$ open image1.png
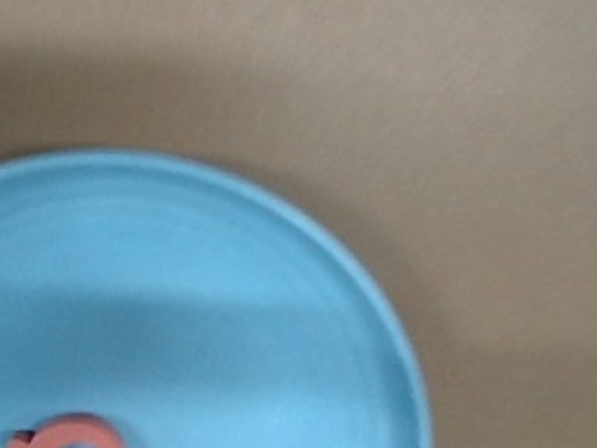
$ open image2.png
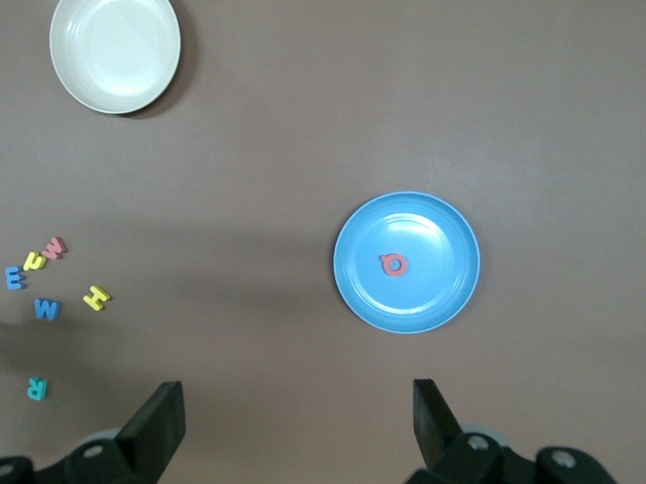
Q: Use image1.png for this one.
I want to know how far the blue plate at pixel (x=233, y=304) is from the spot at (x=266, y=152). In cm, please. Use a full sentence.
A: As the crow flies, the blue plate at pixel (x=233, y=304) to the spot at (x=266, y=152) is 4.9cm.
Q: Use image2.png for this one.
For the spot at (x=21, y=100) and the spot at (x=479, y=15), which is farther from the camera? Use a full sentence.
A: Of the two, the spot at (x=21, y=100) and the spot at (x=479, y=15), the farther is the spot at (x=21, y=100).
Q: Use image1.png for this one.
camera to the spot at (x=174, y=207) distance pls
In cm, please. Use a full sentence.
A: Relative to the camera, the spot at (x=174, y=207) sits at a depth of 25.7cm.
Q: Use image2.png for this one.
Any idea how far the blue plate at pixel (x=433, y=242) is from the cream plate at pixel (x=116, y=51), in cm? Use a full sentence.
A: The segment joining the blue plate at pixel (x=433, y=242) and the cream plate at pixel (x=116, y=51) has a length of 54.4cm.
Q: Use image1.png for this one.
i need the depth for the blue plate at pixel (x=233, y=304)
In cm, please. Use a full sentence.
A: Seen from the camera, the blue plate at pixel (x=233, y=304) lies at a depth of 27.0cm.
